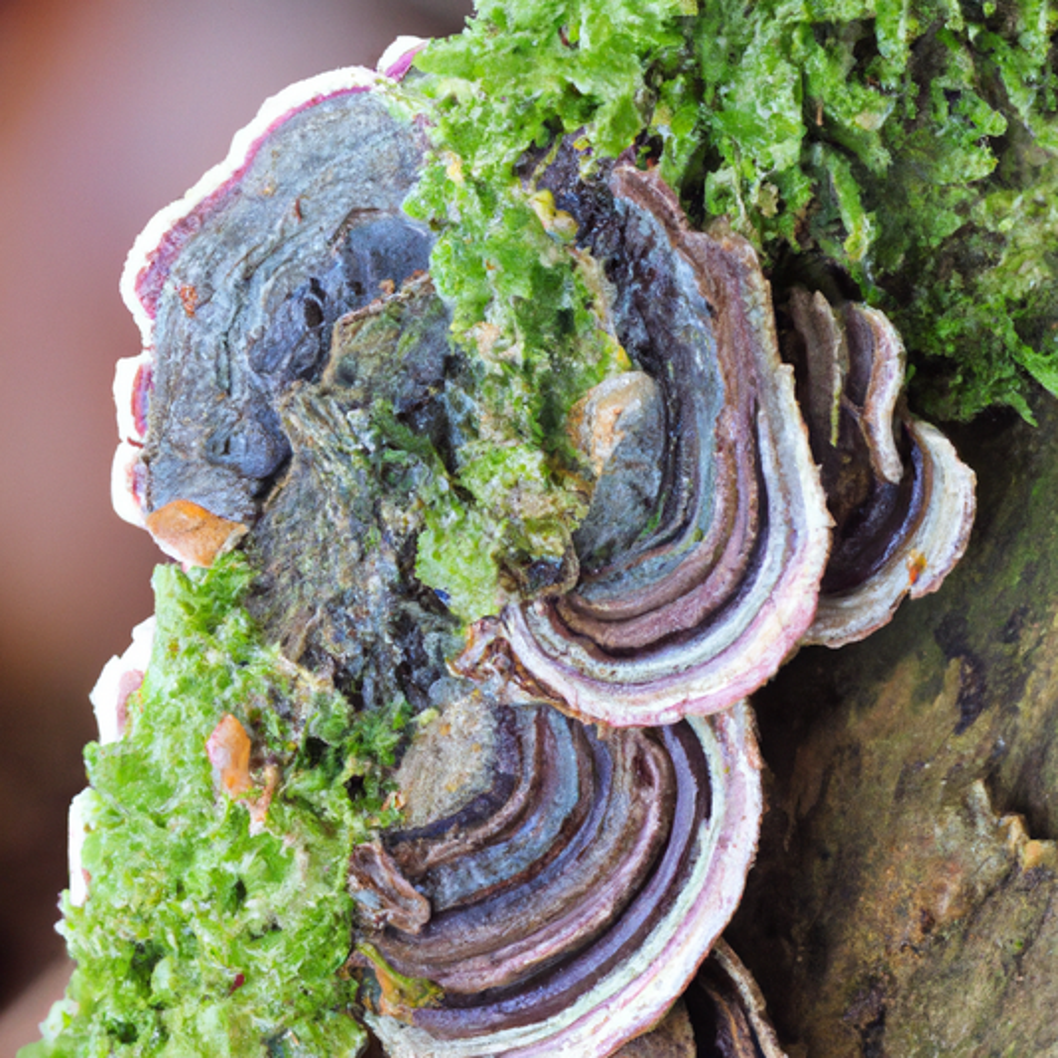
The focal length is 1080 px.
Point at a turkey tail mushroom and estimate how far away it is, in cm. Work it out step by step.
Location: (707, 493)
Edges: (667, 187), (683, 715)
Apparent span = √((683 − 667)² + (715 − 187)²) = 528 px
Real span ≈ 4.4 cm
Distance = focal length × real span / apparent span = 1080 × 4.4 / 528 = 9.0 cm
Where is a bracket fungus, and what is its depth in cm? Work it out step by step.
Location: (874, 471)
Edges: (846, 304), (890, 618)
Apparent span = √((890 − 846)² + (618 − 304)²) = 317 px
Real span ≈ 2.7 cm
Distance = focal length × real span / apparent span = 1080 × 2.7 / 317 = 9.2 cm
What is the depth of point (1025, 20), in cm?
8.9
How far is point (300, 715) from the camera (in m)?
0.102
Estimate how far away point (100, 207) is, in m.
0.122
